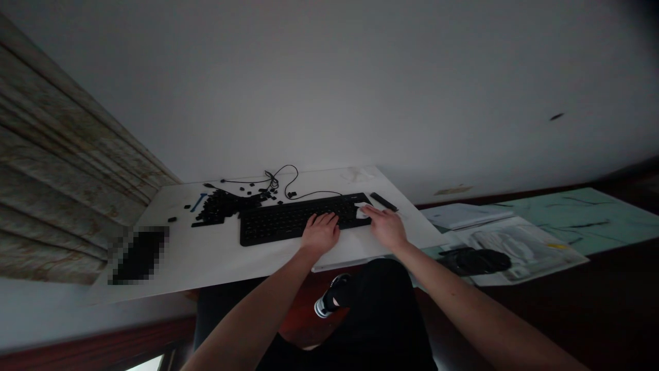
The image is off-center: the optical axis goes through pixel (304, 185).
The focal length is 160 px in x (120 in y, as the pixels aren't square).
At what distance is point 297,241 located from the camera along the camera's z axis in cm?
44.5

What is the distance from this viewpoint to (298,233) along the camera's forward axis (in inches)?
17.90

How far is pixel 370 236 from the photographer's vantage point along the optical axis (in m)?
0.435

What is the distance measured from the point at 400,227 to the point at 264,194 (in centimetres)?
43.4

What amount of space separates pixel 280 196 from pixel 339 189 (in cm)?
21.6

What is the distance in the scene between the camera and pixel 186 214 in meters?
0.513

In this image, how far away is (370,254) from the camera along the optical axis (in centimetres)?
40.5

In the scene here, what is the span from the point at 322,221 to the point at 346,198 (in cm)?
14.9

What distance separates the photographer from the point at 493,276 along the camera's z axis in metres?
0.527

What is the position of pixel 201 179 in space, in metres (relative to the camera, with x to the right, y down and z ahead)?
(-0.403, -0.029, 0.631)

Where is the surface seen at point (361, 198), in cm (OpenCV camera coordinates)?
(19.2, 6.0, 54.1)

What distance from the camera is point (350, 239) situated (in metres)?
0.436

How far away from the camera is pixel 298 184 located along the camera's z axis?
0.626 m

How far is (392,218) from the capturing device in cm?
40.3

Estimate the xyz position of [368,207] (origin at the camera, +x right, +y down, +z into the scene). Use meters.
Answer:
(0.185, 0.089, 0.467)

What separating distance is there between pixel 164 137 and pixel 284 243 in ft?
2.410
